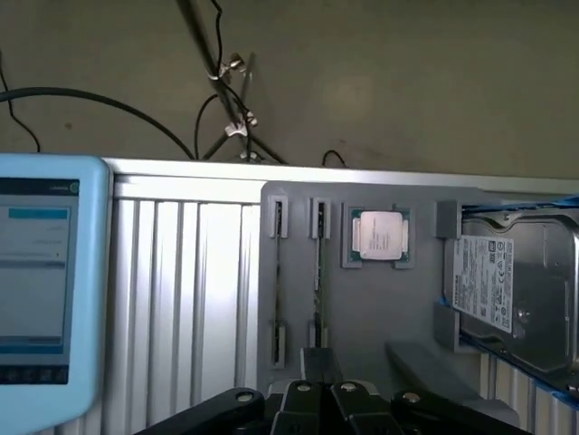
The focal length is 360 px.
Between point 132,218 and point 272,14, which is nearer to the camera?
point 132,218

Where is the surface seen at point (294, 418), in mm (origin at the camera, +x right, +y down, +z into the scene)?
(1, 48, 87)

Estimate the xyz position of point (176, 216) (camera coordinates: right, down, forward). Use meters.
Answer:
(-0.103, -0.005, 0.327)

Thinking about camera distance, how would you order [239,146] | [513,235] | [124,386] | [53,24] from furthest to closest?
[53,24] > [239,146] > [124,386] > [513,235]

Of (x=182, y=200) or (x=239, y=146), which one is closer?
(x=182, y=200)

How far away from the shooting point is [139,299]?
0.324m

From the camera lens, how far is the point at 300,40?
3.959ft

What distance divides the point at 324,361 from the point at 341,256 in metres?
0.187

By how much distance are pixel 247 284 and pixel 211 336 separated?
2.30 inches

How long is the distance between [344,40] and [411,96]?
0.985 feet

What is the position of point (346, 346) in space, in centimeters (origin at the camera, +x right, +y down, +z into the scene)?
(5.2, 11.3, 32.1)

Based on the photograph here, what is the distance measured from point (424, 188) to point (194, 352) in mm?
261

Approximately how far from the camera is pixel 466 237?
284 mm

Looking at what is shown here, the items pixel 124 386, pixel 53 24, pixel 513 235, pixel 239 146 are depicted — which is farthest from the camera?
pixel 53 24

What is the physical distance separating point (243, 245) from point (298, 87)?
992mm

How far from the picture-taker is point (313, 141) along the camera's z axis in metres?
1.195

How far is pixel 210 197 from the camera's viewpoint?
32.7cm

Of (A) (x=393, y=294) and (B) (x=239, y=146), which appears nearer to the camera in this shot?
(A) (x=393, y=294)

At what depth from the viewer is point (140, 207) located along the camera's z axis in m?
0.324

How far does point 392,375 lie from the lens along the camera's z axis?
32.2cm

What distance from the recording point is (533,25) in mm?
1260

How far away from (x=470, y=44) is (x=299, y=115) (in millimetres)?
663

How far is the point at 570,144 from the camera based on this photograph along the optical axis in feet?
4.055
